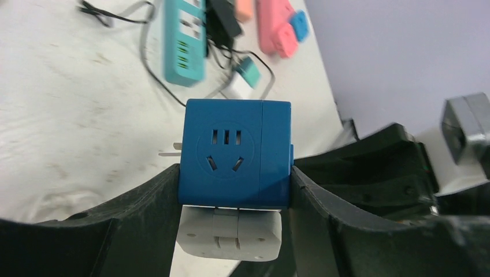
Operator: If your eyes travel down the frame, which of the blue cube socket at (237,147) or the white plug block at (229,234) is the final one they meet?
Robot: the white plug block
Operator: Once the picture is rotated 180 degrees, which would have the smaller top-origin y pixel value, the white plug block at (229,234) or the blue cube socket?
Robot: the white plug block
